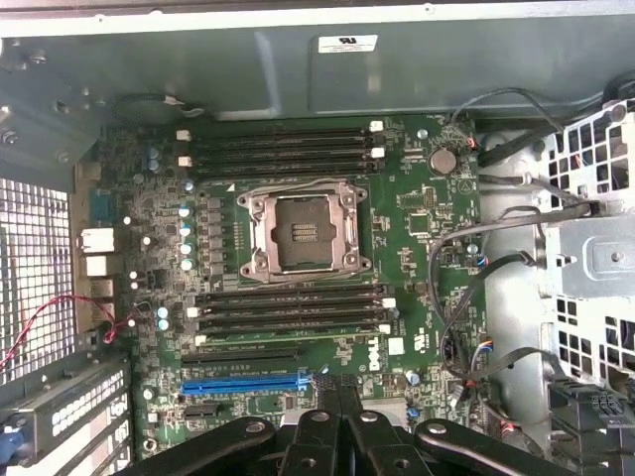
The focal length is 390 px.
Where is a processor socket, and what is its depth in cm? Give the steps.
Location: (303, 225)
Endpoints: (251, 234), (356, 228)
Size in pixels = √((356 - 251)² + (234 - 228)²) = 105 px
Physical size ≈ 8.2 cm
Distance from the camera = focal length · physical size / size in pixels = 390 · 8.2 / 105 = 30.5 cm
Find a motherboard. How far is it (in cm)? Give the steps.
Location: (274, 238)
Endpoints: (113, 293), (426, 264)
Size in pixels = √((426 - 113)² + (293 - 264)²) = 314 px
Physical size ≈ 24.6 cm
Distance from the camera = focal length · physical size / size in pixels = 390 · 24.6 / 314 = 30.6 cm
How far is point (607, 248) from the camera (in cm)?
23.5
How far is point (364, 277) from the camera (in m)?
0.311
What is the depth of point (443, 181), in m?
0.315
